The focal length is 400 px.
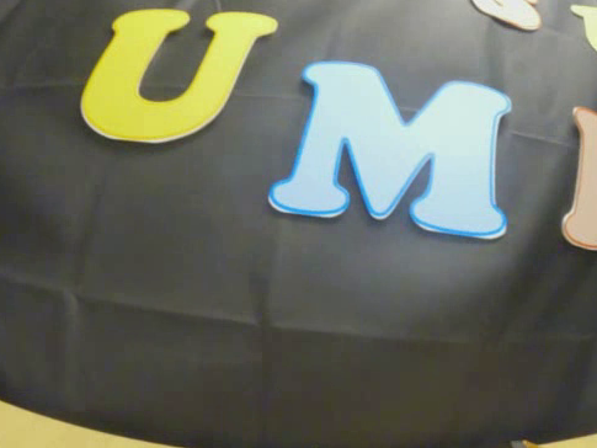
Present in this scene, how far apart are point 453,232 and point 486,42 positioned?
558mm

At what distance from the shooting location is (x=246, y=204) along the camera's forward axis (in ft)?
2.201

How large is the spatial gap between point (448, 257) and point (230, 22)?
2.325 feet

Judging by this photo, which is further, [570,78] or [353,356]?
[570,78]

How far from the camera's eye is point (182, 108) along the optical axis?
2.274ft

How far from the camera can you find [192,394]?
59.8 centimetres

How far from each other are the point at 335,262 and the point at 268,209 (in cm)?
15.2

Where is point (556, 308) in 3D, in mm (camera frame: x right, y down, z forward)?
(505, 183, 639)

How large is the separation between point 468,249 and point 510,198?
0.512 ft

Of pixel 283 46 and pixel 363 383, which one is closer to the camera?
pixel 363 383

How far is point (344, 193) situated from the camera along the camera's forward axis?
690mm

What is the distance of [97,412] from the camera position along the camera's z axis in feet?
1.861

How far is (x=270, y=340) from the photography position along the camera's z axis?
62.7cm

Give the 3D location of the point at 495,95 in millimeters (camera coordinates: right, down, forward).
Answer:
(401, -336, 746)

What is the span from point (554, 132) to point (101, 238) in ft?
3.078

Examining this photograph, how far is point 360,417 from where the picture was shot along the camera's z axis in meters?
0.599

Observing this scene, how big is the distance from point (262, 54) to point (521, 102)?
564 mm

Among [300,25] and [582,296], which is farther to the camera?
[300,25]

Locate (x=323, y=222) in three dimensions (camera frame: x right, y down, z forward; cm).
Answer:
(4.1, -0.4, 67.4)

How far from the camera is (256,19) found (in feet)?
2.445

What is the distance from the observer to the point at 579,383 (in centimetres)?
60.8
